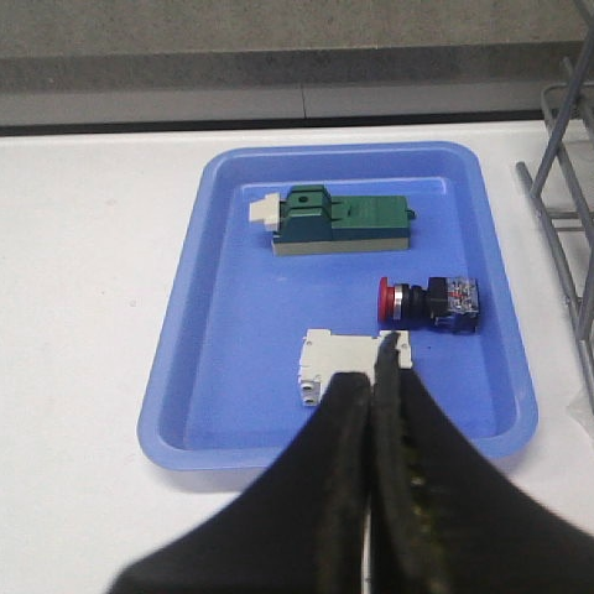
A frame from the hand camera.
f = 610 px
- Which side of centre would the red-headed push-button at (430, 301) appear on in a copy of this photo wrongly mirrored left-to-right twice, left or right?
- Right.
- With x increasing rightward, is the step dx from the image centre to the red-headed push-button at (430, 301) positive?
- Yes.
